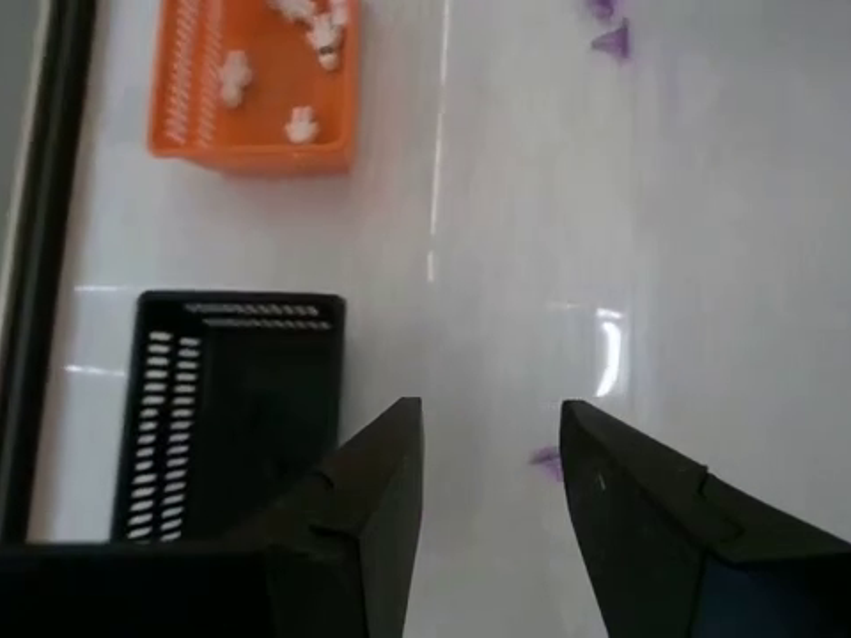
For alignment with the black basket at pixel (x=236, y=351), the direction of travel is left.
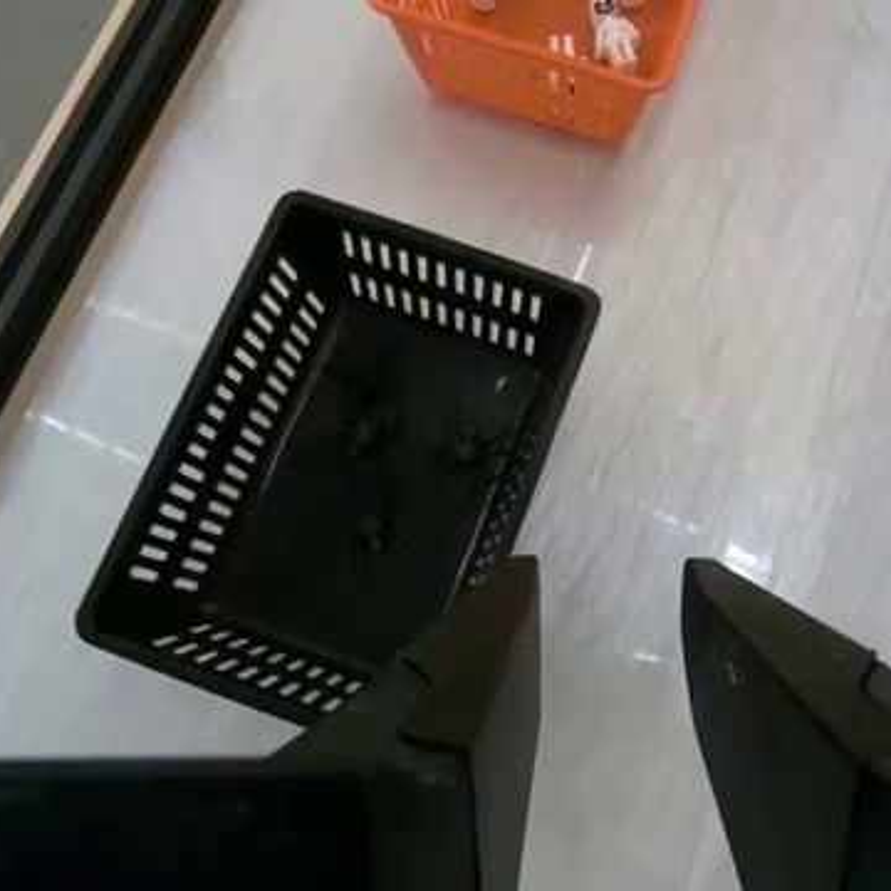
For alignment with the orange basket at pixel (x=503, y=60), the direction of travel is left.
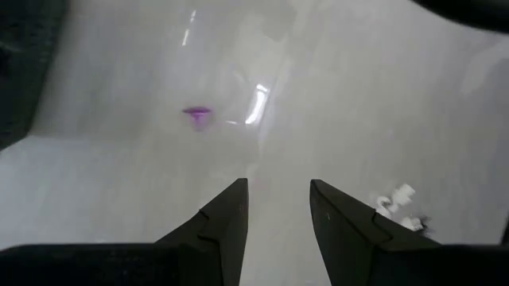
For alignment with the black basket at pixel (x=30, y=17), the direction of travel is left.
